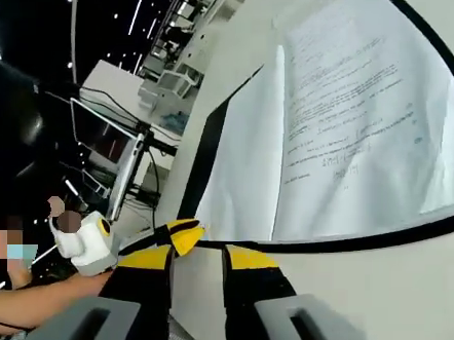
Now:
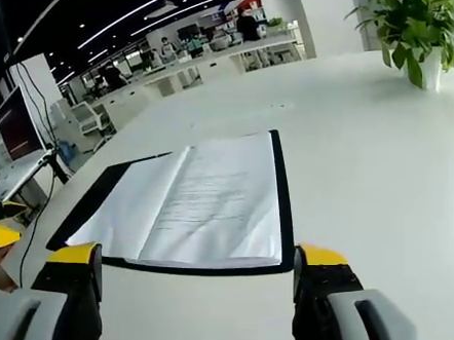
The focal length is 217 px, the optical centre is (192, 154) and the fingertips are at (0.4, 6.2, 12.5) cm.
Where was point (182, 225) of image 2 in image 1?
[323, 163]
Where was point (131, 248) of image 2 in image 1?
[260, 223]
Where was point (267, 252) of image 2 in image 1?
out of view
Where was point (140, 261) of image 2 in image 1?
[276, 242]
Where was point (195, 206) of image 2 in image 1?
[331, 123]
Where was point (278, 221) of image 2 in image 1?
out of view
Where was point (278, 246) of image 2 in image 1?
out of view
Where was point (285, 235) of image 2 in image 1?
out of view
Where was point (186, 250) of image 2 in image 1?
[342, 209]
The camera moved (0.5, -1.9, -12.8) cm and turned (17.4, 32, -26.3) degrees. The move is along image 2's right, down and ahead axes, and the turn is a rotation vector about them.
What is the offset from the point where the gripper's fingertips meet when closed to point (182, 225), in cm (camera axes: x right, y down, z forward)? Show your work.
Same point in image 1: (323, 163)
Lens distortion: noticeable, but triangulation still works here
Corrected for the turn = (323, 163) rotated by (-17.4, -32, 26.3) degrees = (165, 254)
Shift in y = 254 - 225 = 29 px
Pixels from centre = 254 - 154 = 100 px
Depth = (focal length × move down - pixels from centre × move ahead) / shift = (217 × (-1.9) - 100 × (-12.8)) / 29 = (-412.3 - (-1280)) / 29 = 867.7 / 29 = 29.9 cm
Right of the camera ≈ -1.5 cm
Down from the camera ≈ 10.2 cm
From the fingertips = (right, down, depth) - fingertips = (-1.5, 10.2, 29.9) - (0.4, 6.2, 12.5) = (-1.9, 4.0, 17.4) cm
Would closing now pinch that exact spot? no
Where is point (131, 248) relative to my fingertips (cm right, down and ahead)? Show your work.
Same point in image 1: (260, 223)
Lens distortion: too large to triangulate
Estimated depth ≈ 28.9 cm
Right of the camera ≈ -8.9 cm
Down from the camera ≈ 13.8 cm
From the fingertips = (right, down, depth) - fingertips = (-8.9, 13.8, 28.9) - (0.4, 6.2, 12.5) = (-9.3, 7.6, 16.4) cm
Would closing now pinch that exact spot? no
